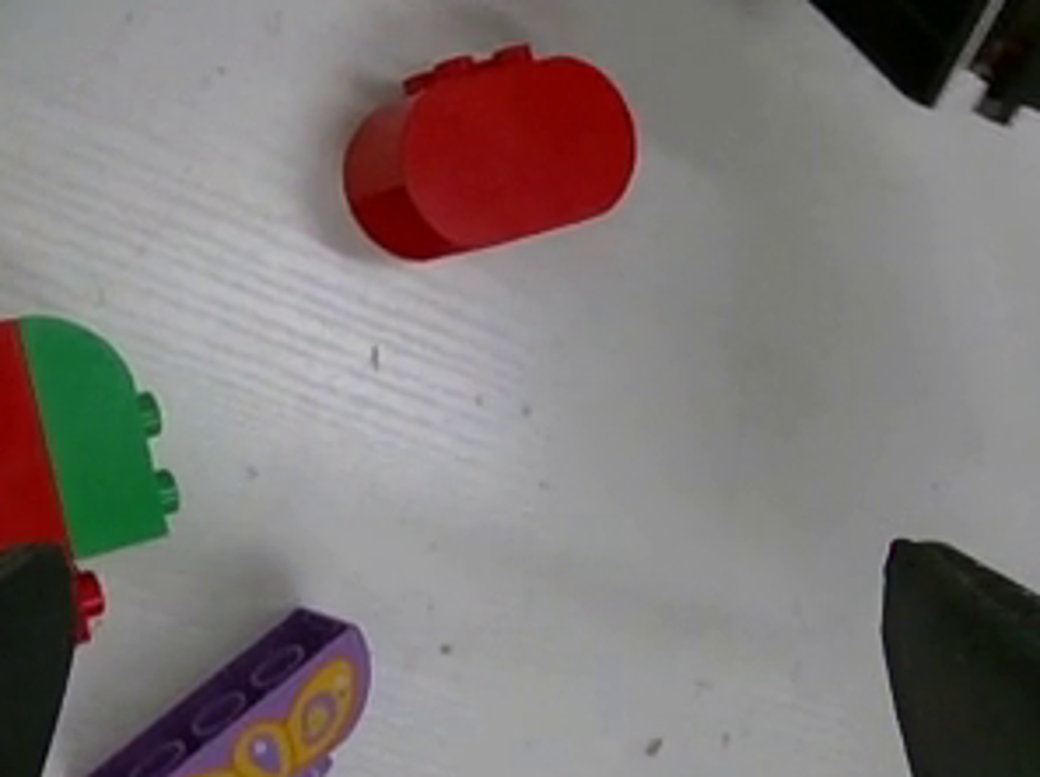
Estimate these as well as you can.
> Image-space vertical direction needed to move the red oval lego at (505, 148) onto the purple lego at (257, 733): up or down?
Down.
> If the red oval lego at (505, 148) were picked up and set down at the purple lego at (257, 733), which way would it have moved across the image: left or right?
Left.
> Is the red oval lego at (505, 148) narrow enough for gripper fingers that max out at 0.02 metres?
No.
